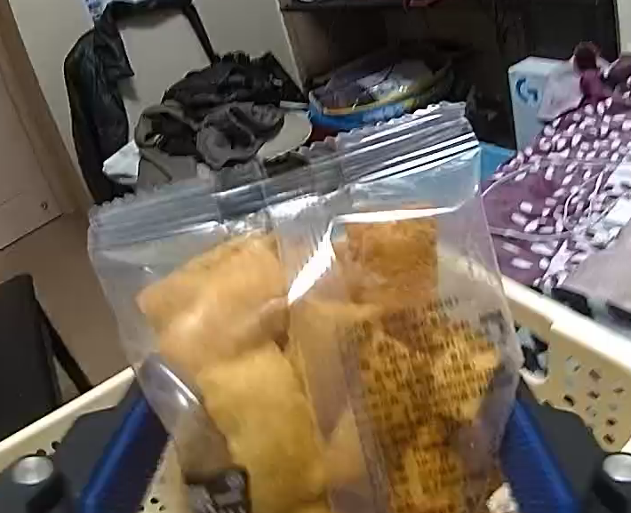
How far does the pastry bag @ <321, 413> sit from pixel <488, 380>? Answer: Roughly 3.3 cm in a straight line.
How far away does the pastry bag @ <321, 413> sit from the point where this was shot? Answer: Around 9.8 cm.
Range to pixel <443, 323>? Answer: About 10.2 cm.
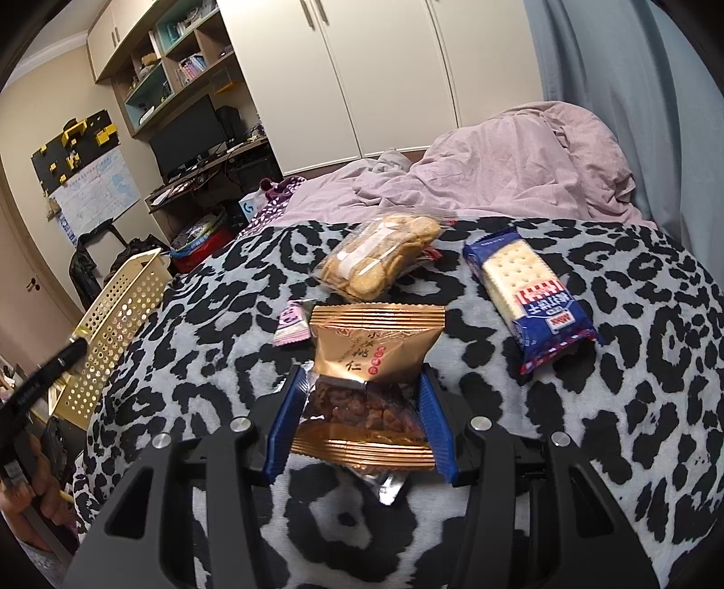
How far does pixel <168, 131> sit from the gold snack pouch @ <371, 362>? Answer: Roughly 232.4 cm in a straight line.
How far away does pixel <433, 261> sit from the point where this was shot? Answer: Around 22.3 cm.
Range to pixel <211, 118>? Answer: About 130.5 cm.
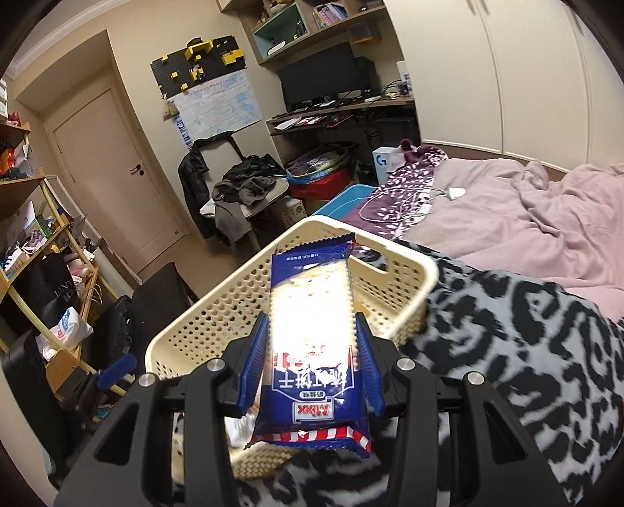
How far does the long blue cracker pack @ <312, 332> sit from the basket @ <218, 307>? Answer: Roughly 20.5 cm in a straight line.
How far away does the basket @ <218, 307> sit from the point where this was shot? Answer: Around 27.8 cm.
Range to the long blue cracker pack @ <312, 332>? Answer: About 11.0 cm.
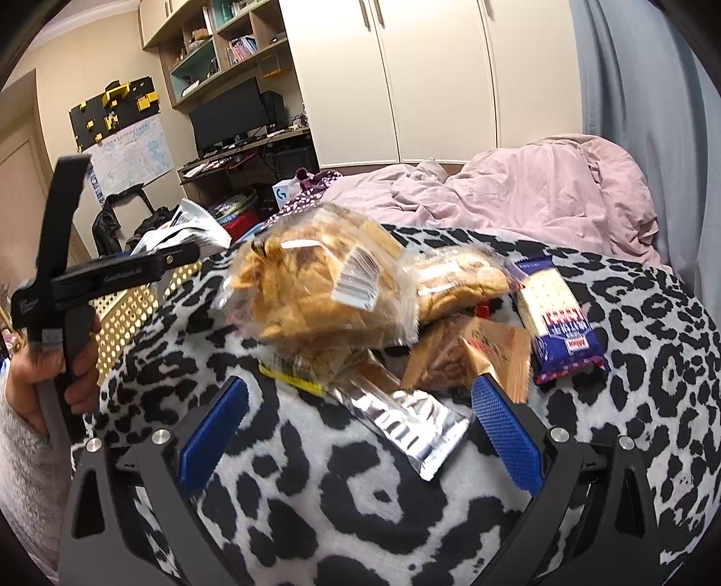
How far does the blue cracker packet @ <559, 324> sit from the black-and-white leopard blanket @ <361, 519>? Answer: Roughly 16.7 cm in a straight line.
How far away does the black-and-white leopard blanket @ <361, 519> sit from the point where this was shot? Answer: Around 10.7 cm.
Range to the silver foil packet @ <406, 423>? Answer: About 13.4 cm.
